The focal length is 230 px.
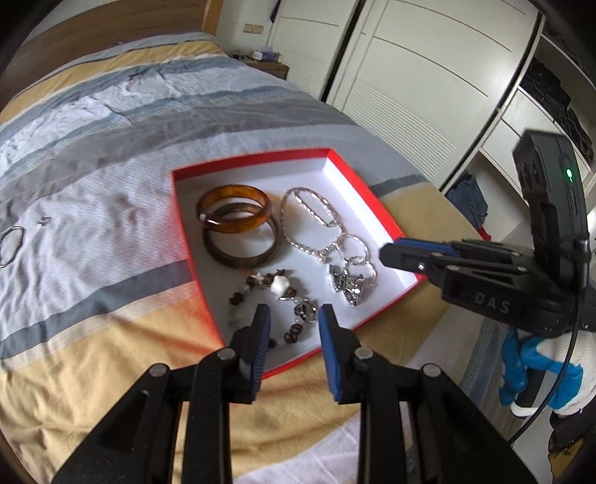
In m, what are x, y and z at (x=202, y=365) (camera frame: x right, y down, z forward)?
(-0.032, 0.040, 0.067)

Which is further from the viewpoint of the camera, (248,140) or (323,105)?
(323,105)

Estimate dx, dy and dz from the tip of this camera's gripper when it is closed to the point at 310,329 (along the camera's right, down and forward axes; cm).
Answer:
(1.4, 3.2, 5.5)

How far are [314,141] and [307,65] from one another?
135.0 cm

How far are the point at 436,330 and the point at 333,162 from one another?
245 mm

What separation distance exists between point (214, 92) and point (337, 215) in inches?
18.14

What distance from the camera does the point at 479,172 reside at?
1013 millimetres

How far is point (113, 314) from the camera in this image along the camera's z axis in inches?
5.51

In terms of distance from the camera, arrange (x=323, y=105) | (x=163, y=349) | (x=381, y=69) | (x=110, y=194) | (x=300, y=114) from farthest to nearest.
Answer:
(x=381, y=69), (x=323, y=105), (x=300, y=114), (x=110, y=194), (x=163, y=349)

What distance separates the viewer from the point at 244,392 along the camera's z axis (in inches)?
2.50

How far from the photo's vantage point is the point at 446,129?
758mm

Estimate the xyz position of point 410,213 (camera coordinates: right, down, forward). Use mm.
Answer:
(174, -56, 311)

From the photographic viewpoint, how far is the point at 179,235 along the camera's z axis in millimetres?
200

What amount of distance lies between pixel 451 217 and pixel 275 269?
359 mm

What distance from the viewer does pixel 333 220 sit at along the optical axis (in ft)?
0.86

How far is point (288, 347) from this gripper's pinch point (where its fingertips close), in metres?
0.06

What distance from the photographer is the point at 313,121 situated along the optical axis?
41.5 cm

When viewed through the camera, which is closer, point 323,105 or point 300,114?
point 300,114

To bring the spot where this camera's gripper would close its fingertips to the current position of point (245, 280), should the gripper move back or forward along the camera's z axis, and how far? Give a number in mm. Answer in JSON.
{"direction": "forward", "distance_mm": 64}

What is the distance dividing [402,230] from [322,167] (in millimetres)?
139

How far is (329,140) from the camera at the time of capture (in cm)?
37.3

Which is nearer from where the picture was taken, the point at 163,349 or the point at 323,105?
the point at 163,349

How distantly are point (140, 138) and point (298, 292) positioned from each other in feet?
1.07

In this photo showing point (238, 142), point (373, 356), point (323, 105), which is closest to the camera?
point (373, 356)

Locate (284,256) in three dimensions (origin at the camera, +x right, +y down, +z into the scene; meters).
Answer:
(-0.010, 0.005, 0.220)

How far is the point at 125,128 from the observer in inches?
10.93

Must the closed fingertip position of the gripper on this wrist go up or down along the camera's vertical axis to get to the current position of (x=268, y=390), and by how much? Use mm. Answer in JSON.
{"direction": "down", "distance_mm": 68}
